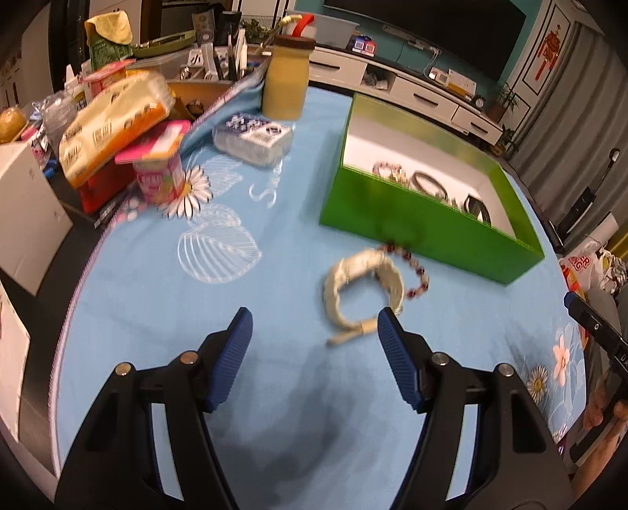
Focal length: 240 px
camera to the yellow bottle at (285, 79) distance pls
28 centimetres.
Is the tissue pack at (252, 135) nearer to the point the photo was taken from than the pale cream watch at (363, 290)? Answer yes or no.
No.
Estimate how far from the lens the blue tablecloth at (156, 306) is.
15 centimetres.
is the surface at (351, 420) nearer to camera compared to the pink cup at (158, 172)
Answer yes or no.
Yes.
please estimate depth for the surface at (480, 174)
34 centimetres.
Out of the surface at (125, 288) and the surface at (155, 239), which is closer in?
The surface at (125, 288).
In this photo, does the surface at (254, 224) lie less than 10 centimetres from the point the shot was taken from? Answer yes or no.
No.
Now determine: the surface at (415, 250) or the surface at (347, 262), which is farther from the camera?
The surface at (415, 250).
